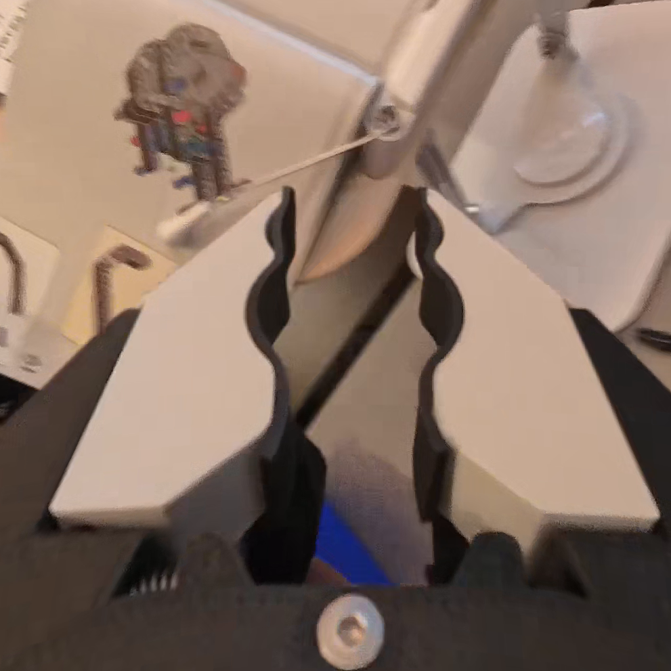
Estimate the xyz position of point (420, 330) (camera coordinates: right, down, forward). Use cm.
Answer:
(5.8, -0.7, 36.6)

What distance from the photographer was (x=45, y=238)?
0.200 meters

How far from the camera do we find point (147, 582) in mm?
68

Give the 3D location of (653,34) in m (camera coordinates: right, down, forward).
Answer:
(0.198, -0.187, 0.304)

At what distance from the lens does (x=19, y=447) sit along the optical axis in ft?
0.245

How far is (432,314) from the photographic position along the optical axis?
0.351 ft

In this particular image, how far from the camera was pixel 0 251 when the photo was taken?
0.206 m

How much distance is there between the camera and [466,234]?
11.1 cm

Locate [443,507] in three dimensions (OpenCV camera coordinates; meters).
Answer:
(0.015, 0.022, 0.078)

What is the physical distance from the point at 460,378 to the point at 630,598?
3.2 cm

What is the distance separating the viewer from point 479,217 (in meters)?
0.344

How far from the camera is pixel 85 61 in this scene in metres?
0.176

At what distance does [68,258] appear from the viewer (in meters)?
0.201
